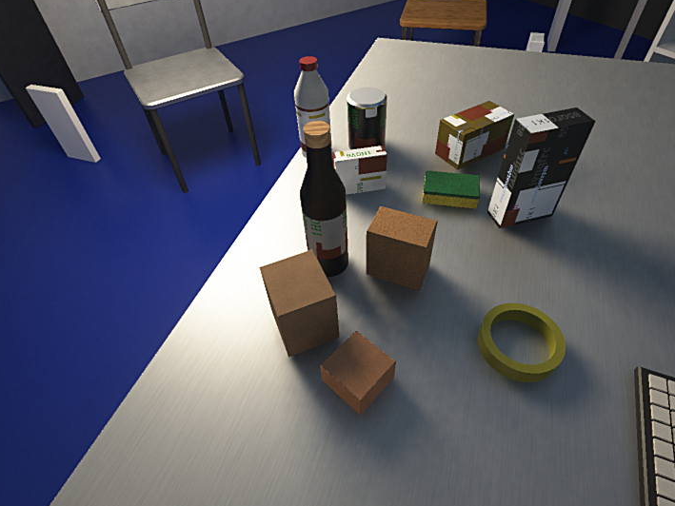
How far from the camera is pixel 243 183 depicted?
2.005 m

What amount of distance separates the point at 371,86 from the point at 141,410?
0.849 meters

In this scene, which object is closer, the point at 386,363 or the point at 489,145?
the point at 386,363

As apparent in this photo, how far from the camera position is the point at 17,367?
139.6cm

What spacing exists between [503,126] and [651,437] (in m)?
0.536

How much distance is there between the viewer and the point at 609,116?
2.851 ft

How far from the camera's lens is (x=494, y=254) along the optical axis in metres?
0.628

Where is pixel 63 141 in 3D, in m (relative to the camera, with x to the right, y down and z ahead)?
(-1.417, -0.579, 2.133)

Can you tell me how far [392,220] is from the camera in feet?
1.827

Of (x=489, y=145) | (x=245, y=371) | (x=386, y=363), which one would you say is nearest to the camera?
(x=386, y=363)

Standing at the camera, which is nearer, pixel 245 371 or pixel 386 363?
pixel 386 363

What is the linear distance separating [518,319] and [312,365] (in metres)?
0.276

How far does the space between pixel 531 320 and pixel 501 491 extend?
0.688 feet

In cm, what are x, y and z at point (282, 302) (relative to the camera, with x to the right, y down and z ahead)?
(-6.3, 5.7, 47.3)

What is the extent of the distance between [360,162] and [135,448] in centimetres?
50.5

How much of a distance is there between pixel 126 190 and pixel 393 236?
6.090ft

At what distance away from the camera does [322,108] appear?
0.735 metres

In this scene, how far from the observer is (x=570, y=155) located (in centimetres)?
58.2

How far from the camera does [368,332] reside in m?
0.548

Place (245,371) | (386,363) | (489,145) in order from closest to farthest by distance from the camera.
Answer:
(386,363) → (245,371) → (489,145)

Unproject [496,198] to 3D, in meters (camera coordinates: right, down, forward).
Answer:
(0.252, -0.087, 0.650)

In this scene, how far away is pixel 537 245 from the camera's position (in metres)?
0.636
